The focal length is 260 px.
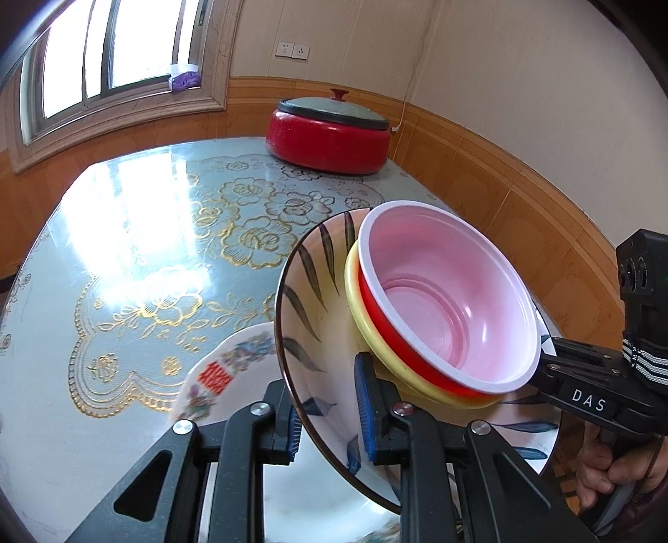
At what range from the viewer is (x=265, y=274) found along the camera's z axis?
31.2 cm

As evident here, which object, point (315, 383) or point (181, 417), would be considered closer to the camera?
point (315, 383)

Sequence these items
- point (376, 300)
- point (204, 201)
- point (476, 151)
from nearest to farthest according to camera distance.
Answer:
1. point (376, 300)
2. point (204, 201)
3. point (476, 151)

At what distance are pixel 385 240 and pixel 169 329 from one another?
23.3 cm

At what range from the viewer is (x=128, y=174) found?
0.429 metres

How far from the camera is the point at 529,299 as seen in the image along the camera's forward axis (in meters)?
0.124

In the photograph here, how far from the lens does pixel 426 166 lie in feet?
4.526

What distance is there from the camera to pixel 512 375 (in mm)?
95

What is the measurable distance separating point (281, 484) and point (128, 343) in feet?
0.682

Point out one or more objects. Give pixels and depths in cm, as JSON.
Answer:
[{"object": "yellow bowl", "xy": [355, 287], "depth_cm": 10.7}, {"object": "table", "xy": [146, 259], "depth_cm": 28.3}, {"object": "red bowl", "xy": [398, 336], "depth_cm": 9.2}, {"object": "grey lid", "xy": [327, 109], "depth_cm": 46.9}]

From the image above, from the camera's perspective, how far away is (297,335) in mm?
103

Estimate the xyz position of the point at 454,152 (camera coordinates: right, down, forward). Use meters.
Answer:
(0.685, -0.774, 1.163)

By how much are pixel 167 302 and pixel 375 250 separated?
244 millimetres

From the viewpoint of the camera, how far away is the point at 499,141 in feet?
2.936

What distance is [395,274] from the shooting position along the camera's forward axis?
0.517 ft

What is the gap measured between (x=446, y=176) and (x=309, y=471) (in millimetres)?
1524

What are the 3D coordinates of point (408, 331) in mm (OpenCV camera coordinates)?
(28, 15, 90)

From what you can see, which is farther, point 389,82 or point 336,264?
point 389,82
